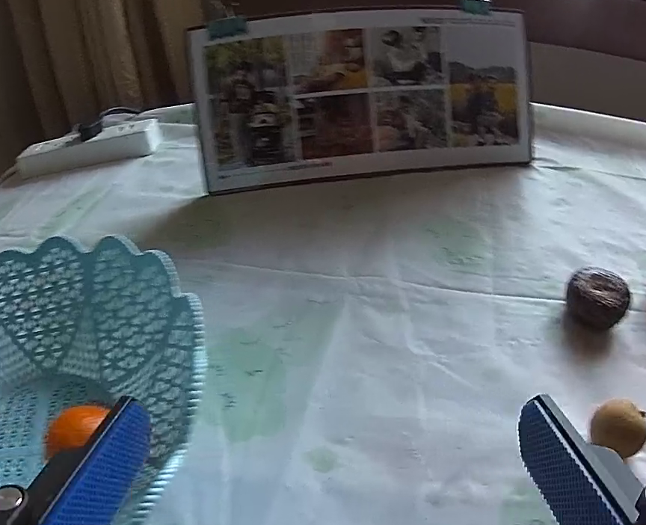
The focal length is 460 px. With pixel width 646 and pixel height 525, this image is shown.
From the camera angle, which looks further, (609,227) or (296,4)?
(296,4)

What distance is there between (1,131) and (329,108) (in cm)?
70.8

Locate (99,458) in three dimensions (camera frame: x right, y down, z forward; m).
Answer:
(-0.047, 0.040, 0.081)

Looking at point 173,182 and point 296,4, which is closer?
point 173,182

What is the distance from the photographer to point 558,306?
0.788 ft

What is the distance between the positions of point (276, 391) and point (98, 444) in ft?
0.435

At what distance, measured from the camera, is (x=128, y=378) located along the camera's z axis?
0.693ft

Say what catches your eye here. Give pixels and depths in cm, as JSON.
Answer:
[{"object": "basket", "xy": [36, 381], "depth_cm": 22.0}, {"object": "photo board", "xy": [363, 99], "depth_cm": 36.0}, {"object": "power strip", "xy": [88, 147], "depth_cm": 46.0}]

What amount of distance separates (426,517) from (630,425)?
0.093 metres

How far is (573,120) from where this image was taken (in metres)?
0.428

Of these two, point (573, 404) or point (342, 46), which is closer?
point (573, 404)

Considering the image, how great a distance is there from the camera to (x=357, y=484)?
0.170 meters

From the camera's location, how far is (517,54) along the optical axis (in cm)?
35.2

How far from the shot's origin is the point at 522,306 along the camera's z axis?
0.243m

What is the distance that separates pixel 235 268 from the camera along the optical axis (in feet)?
0.961

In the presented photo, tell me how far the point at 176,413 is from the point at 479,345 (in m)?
0.150

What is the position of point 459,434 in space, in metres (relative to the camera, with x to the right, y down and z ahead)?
(0.059, 0.075, 0.184)

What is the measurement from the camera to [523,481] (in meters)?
0.160
